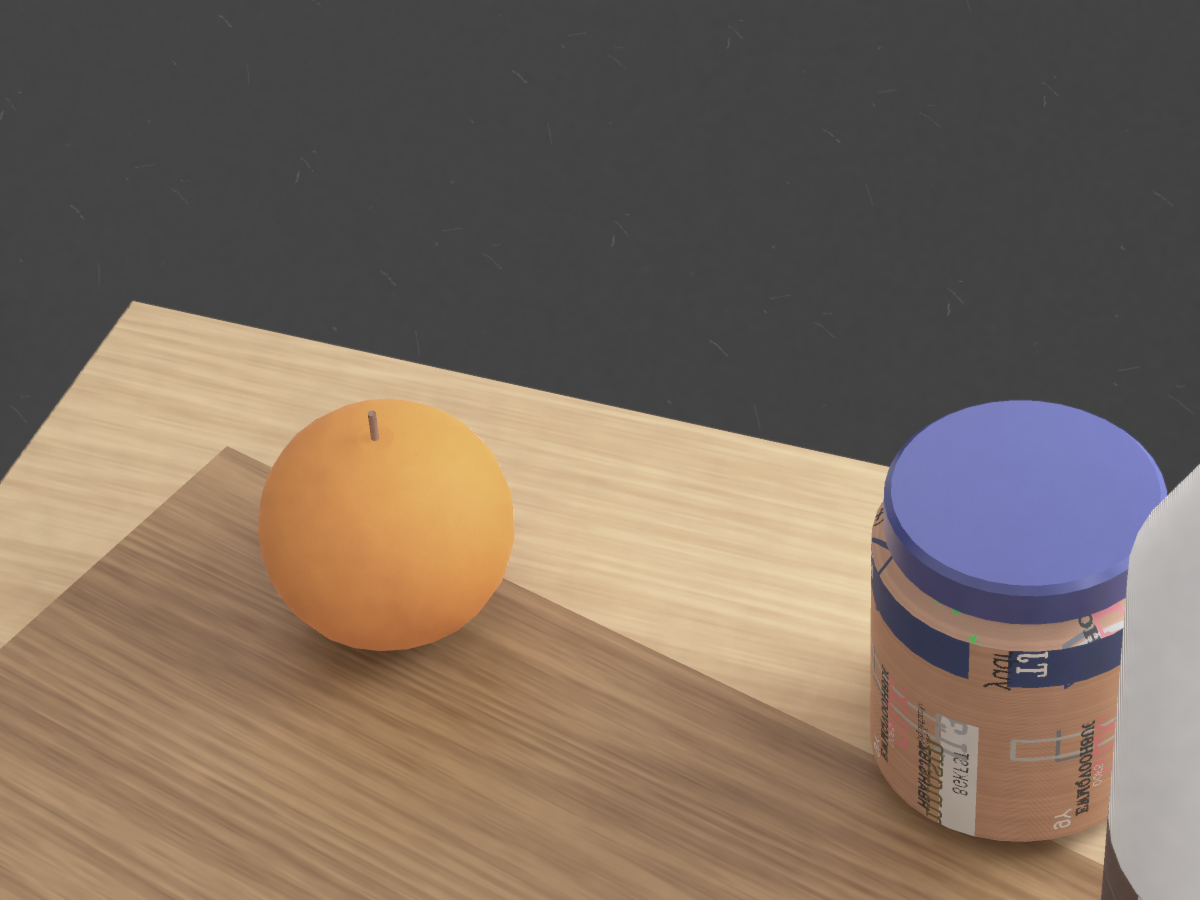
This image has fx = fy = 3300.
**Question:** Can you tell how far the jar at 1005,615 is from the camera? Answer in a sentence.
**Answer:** Relative to the camera, the jar at 1005,615 sits at a depth of 2.9 feet.

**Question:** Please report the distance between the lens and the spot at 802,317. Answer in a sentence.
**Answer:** In this image, the depth of the spot at 802,317 is roughly 8.2 feet.

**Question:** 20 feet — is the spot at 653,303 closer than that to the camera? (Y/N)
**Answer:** Y

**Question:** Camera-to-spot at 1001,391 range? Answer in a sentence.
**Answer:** Along the camera's viewing axis, the spot at 1001,391 is 7.9 feet out.

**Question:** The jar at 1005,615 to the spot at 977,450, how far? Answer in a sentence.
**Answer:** The jar at 1005,615 and the spot at 977,450 are 0.2 feet apart.

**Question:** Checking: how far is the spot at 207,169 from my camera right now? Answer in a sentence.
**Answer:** The spot at 207,169 has a depth from the camera of 8.7 feet.

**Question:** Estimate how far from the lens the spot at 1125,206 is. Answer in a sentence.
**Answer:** The spot at 1125,206 sits 8.4 feet from the camera.

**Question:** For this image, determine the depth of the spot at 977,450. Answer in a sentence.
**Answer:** The spot at 977,450 has a depth from the camera of 3.0 feet.

